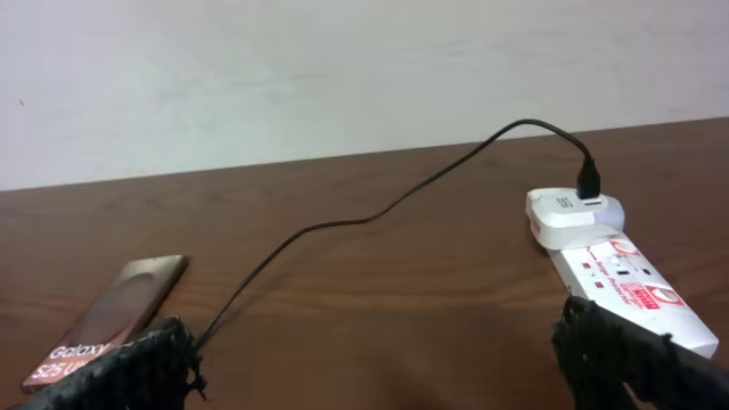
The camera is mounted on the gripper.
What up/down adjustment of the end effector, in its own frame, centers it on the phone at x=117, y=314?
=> down by 179 mm
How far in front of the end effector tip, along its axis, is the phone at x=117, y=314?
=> 209 mm
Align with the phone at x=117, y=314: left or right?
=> left
